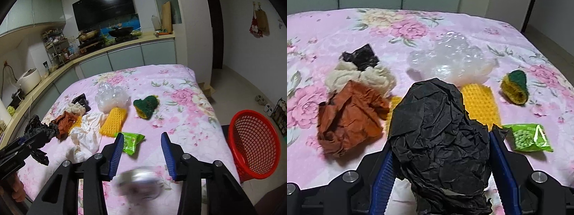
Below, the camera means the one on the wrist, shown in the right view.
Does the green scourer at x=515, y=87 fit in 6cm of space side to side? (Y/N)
Y
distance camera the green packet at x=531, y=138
23.7cm
